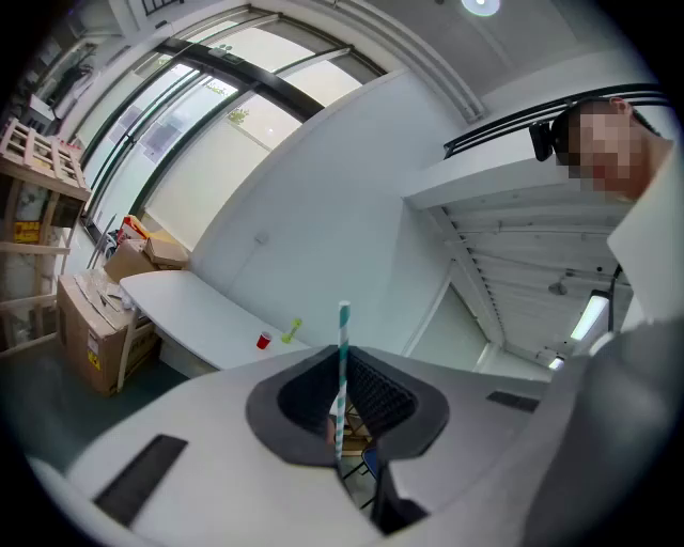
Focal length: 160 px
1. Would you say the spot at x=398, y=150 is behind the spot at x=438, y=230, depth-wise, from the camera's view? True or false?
False
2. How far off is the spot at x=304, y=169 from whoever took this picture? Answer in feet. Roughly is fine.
Approx. 4 feet
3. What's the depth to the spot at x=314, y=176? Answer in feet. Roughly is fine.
Approx. 4 feet
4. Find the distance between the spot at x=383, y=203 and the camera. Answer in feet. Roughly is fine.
Approx. 5 feet
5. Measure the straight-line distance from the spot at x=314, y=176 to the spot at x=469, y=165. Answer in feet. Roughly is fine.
Approx. 4 feet
